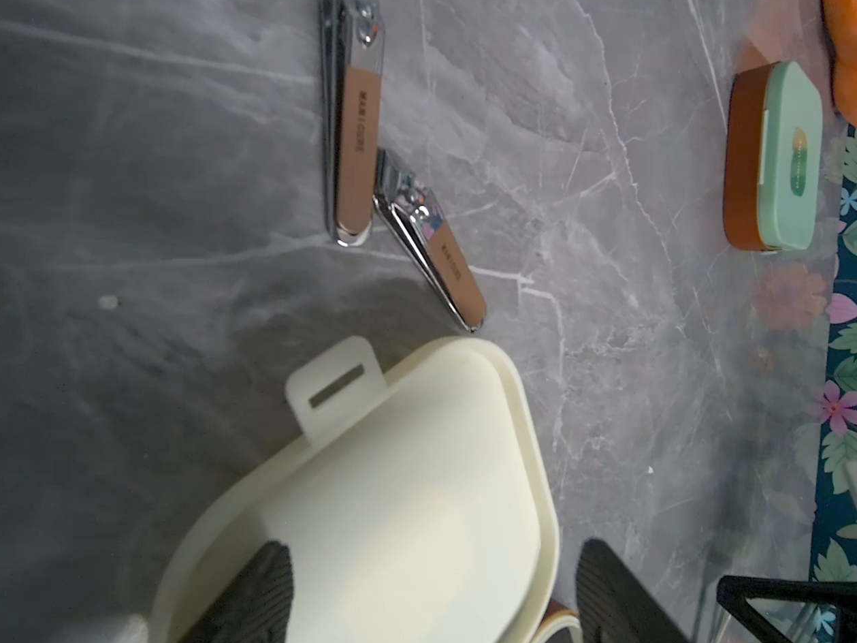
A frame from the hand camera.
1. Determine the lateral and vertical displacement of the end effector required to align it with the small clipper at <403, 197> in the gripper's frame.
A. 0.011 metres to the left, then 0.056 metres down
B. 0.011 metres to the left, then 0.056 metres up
B
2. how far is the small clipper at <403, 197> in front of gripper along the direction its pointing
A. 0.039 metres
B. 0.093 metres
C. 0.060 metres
C
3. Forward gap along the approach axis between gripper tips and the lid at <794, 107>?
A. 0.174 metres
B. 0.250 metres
B
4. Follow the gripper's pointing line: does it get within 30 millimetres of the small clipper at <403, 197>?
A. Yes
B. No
B
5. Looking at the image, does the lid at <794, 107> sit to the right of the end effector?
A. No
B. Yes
B
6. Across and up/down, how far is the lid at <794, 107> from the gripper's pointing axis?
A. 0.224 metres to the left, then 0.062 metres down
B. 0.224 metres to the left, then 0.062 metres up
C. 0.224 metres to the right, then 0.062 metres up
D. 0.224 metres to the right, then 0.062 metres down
C
